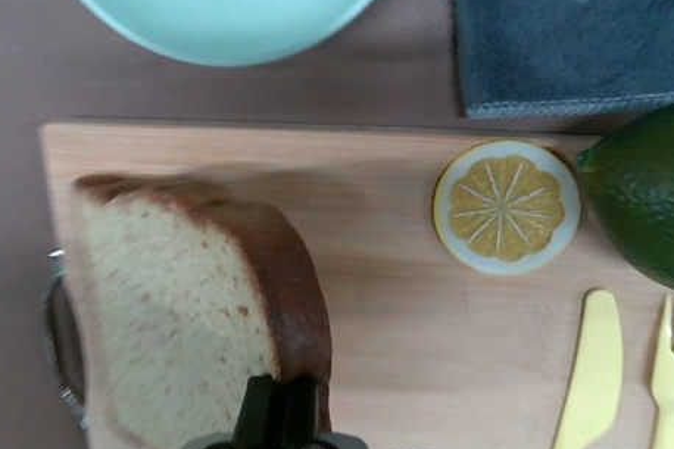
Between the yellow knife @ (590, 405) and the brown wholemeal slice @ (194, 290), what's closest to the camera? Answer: The brown wholemeal slice, by the look of it.
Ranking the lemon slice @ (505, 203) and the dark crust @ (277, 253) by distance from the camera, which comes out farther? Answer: The lemon slice lies farther out.
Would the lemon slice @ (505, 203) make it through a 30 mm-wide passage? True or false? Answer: false
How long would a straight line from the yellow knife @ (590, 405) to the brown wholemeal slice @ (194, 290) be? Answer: It comes to 198 mm.
